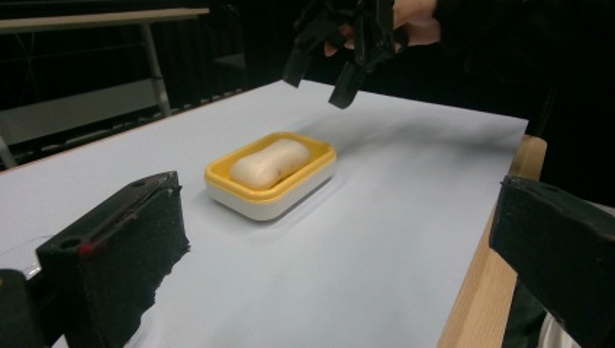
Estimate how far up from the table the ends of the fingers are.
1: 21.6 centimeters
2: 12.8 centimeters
2
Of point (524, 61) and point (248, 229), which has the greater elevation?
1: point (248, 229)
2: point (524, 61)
2
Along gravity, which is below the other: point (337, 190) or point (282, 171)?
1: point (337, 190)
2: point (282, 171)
1
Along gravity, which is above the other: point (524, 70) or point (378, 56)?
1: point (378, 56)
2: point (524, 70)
1
